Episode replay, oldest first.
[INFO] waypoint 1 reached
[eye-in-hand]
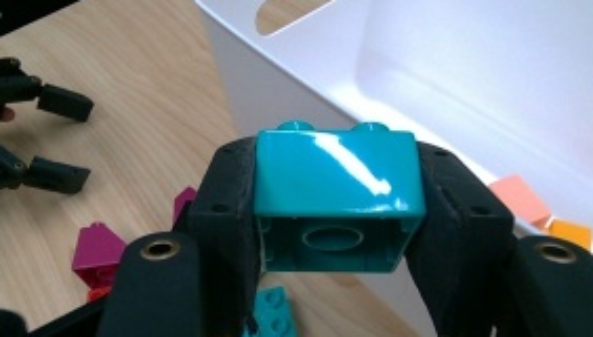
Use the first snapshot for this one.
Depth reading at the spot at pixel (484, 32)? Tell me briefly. Close to 307mm.
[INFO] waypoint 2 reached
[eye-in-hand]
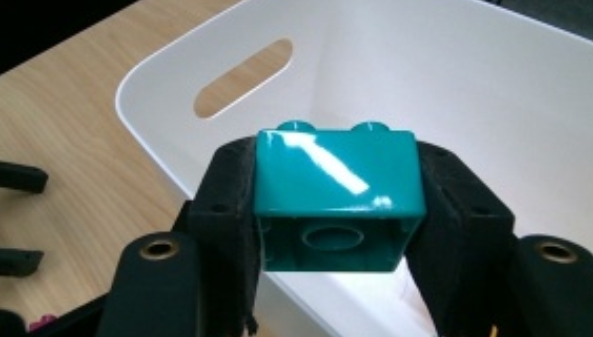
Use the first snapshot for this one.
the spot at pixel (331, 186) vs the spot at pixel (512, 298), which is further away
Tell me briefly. The spot at pixel (331, 186) is the more distant one.
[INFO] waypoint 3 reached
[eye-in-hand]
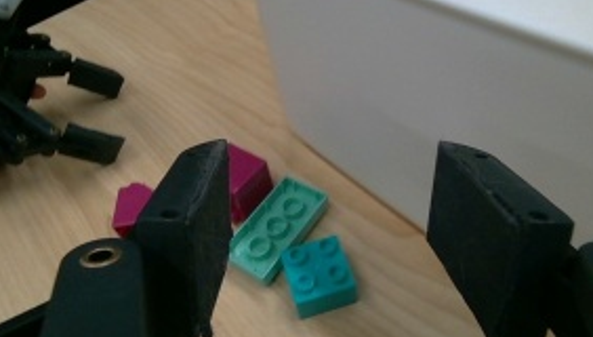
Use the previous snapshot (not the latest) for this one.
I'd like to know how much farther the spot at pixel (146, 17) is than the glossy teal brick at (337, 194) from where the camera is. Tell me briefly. 463mm.
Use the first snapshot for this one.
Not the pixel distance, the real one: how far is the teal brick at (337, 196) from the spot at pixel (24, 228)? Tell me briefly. My estimate is 315mm.
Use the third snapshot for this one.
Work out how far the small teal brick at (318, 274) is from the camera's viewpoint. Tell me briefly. About 229mm.
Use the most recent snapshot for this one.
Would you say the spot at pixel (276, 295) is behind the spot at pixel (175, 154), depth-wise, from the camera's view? nope
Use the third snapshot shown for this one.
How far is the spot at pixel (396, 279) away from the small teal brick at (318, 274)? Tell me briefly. Around 44mm, point to point.
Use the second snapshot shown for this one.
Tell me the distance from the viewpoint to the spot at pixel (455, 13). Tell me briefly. Estimated at 255mm.
